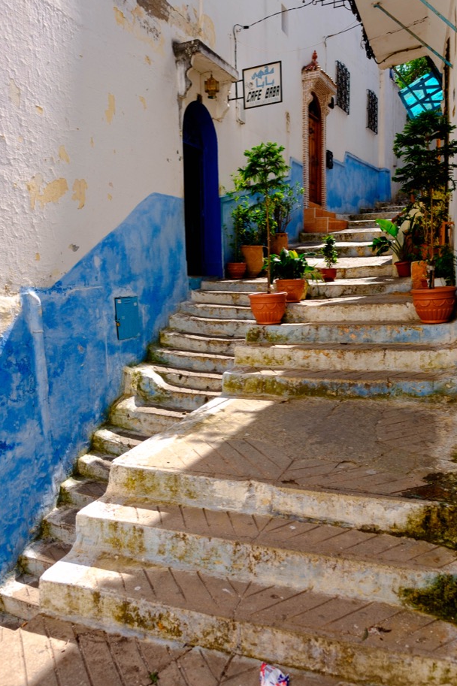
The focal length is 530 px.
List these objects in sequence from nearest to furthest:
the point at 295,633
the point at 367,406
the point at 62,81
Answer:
the point at 295,633 → the point at 367,406 → the point at 62,81

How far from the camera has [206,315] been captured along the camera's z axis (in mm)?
7037

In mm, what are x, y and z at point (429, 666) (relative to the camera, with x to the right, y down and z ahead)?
(780, 1253, 2048)

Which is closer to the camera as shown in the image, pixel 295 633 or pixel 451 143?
pixel 295 633

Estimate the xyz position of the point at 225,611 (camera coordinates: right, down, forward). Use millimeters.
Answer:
(-16, 1231, 2418)

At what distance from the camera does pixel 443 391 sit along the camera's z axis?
4090 mm

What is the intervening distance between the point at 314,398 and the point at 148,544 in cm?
205

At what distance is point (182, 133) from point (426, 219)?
12.1 feet

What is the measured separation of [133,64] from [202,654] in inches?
235

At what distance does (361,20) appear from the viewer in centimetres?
661

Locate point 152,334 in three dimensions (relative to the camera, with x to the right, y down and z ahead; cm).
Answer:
(-95, -11, 664)

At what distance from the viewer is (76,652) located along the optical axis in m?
2.51

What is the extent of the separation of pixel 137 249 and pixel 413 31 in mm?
4658

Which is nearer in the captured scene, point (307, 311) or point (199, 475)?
point (199, 475)

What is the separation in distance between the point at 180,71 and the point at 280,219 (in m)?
3.25

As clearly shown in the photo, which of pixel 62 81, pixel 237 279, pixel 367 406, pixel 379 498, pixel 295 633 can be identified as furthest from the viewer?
pixel 237 279

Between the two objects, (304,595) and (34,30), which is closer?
(304,595)

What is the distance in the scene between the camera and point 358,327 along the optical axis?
5079 mm

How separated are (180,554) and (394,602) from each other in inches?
42.8

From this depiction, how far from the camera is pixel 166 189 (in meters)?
6.86

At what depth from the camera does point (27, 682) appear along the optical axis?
2.36 meters

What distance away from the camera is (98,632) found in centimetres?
264

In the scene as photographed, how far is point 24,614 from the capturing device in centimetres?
418
